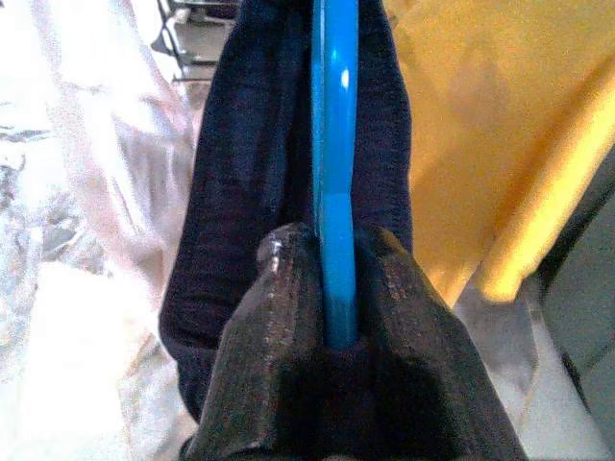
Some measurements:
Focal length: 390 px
(1) Quick one: the point at (564,33) or the point at (290,302), which is farther out from the camera?
Solution: the point at (564,33)
(2) distance camera the point at (61,213)
Answer in inches. No need to be exact.
Solution: 42 in
(3) Quick check: how far is the point at (358,441) from the point at (418,322) (inches)? No need to be exact.
Solution: 1 in
(4) the camera and the point at (418,322) less than 3.3 in apart? (Y/N)
Solution: Y
